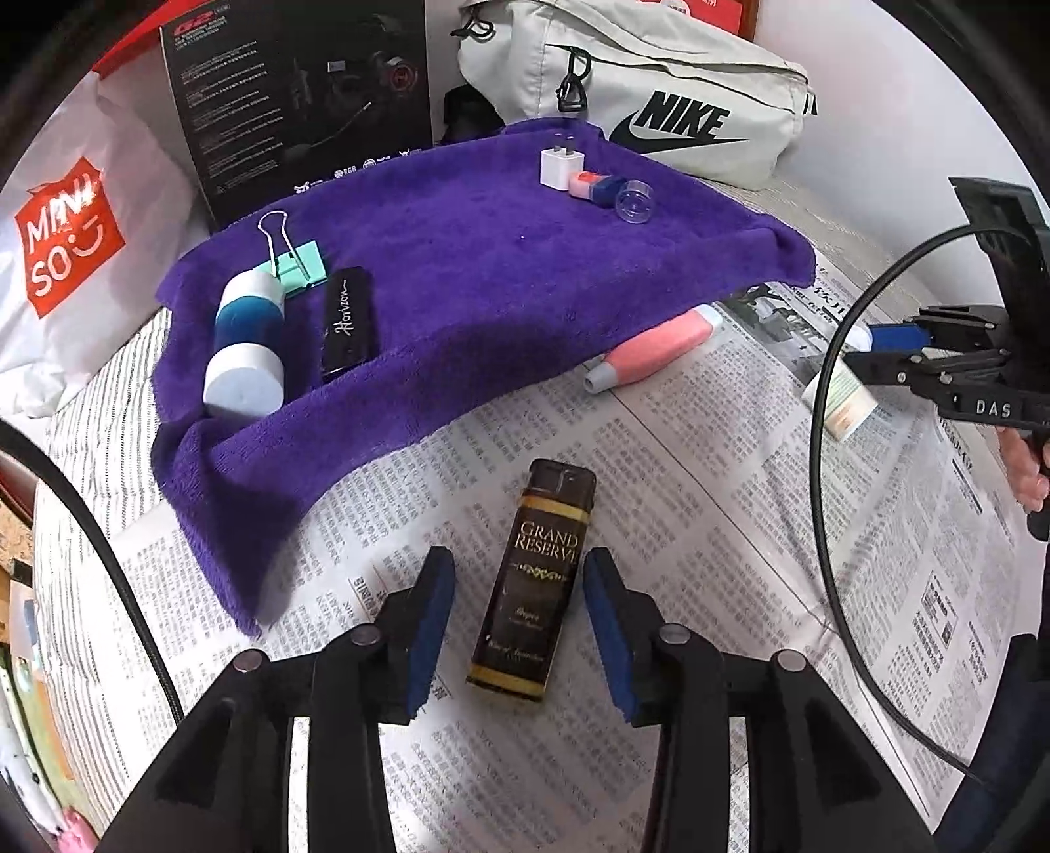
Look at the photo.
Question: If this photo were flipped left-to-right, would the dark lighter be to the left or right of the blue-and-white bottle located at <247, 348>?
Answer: Left

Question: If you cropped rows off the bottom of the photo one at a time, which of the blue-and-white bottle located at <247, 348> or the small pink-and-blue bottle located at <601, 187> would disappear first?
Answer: The blue-and-white bottle

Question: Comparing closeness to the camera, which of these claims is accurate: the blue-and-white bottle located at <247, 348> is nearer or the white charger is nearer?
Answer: The blue-and-white bottle is nearer

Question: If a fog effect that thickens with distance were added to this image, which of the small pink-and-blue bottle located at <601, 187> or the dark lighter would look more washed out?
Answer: The small pink-and-blue bottle

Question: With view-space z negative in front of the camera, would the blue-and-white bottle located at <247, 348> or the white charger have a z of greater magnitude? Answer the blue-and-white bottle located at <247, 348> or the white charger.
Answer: The white charger

